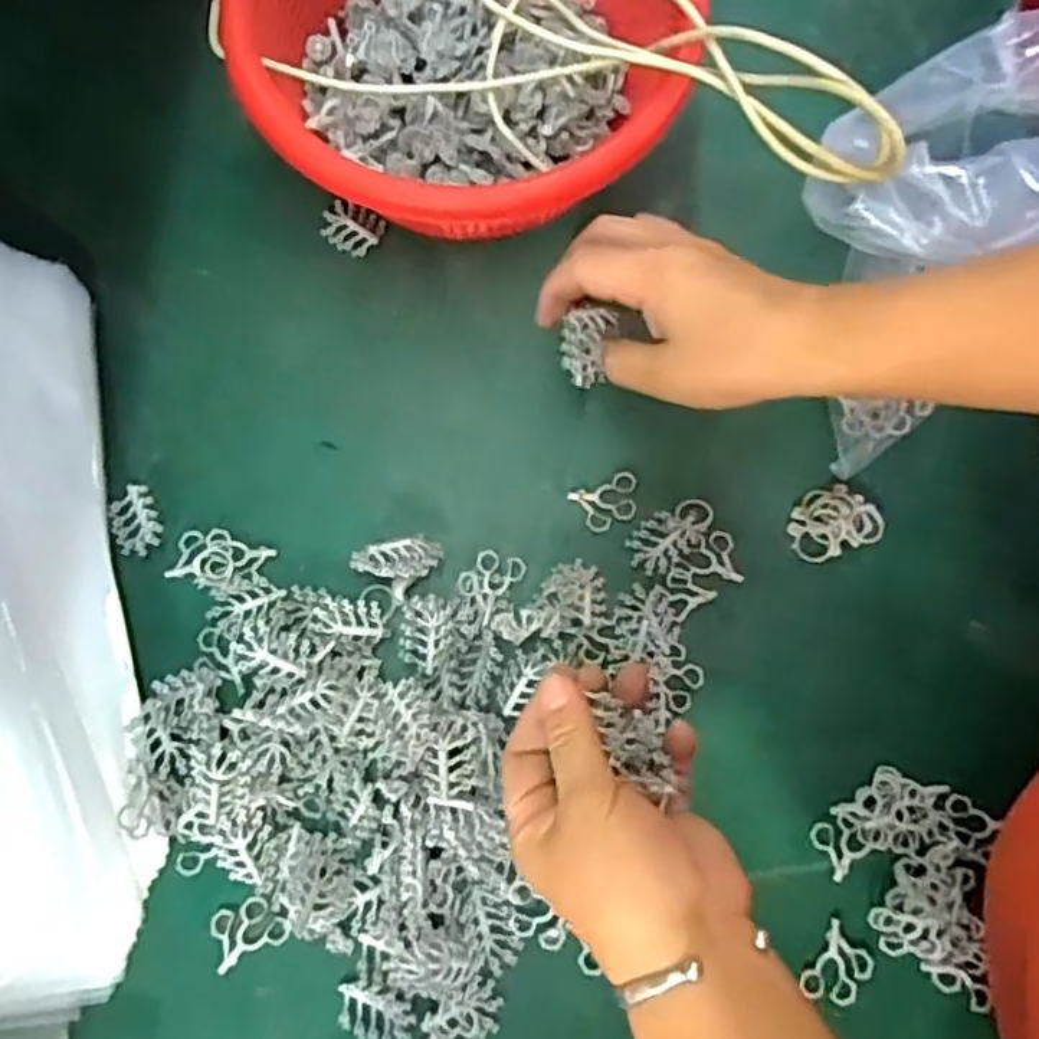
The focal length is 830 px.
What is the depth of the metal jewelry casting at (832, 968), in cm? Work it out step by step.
Edge pixels: (841, 923), (804, 992)
Physical span ≈ 3.6 cm
Apparent span = sqrt((841 - 804)^2 + (992 - 923)^2) = 78 px
Depth = focal length * physical span / apparent span = 830 * 3.6 / 78 = 38.3 cm
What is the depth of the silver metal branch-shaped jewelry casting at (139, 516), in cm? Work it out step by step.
Edge pixels: (136, 483), (136, 556)
Physical span ≈ 3.7 cm
Apparent span = 556 - 483 = 73 px
Depth = focal length * physical span / apparent span = 830 * 3.7 / 73 = 42.1 cm
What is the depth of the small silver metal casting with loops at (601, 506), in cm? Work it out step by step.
Edge pixels: (568, 501), (634, 475)
Physical span ≈ 3.6 cm
Apparent span = sqrt((634 - 568)^2 + (501 - 475)^2) = 71 px
Depth = focal length * physical span / apparent span = 830 * 3.6 / 71 = 42.1 cm
